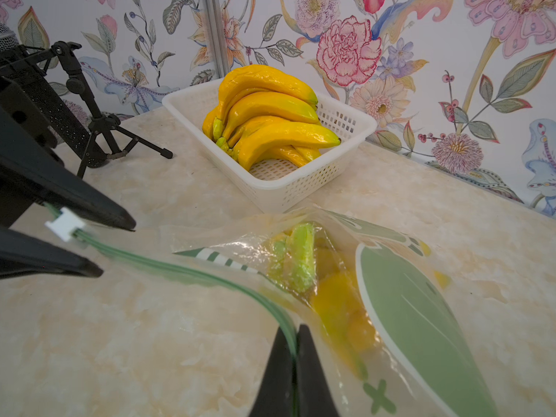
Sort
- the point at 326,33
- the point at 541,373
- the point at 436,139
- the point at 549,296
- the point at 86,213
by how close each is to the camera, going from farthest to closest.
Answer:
the point at 326,33 → the point at 436,139 → the point at 549,296 → the point at 541,373 → the point at 86,213

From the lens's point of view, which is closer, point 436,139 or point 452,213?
point 452,213

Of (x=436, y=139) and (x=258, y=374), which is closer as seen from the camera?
(x=258, y=374)

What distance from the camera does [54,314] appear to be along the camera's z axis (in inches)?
12.94

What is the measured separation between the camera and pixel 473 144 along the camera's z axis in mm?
447

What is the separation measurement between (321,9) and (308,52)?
9.0 cm

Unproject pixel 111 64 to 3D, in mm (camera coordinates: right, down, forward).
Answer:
(-405, -329, 629)

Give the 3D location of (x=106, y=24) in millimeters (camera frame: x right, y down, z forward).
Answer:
(-391, -394, 588)

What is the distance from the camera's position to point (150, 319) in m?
0.32

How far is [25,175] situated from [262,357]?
255 mm

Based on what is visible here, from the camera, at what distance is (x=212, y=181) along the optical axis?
1.595 feet

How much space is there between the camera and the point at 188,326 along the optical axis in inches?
12.17

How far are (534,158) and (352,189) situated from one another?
0.32 meters

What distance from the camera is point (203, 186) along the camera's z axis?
1.562 ft

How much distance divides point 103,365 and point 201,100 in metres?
0.45

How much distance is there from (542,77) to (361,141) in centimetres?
29.2

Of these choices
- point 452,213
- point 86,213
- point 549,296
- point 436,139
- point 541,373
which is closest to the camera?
point 86,213

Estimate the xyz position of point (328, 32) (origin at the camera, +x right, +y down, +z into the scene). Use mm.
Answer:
(115, -365, 529)

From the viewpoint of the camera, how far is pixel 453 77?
1.364ft

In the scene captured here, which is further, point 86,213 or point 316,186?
point 316,186

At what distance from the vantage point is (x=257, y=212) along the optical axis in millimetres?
427

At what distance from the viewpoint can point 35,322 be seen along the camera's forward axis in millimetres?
324

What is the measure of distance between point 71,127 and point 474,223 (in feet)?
2.37
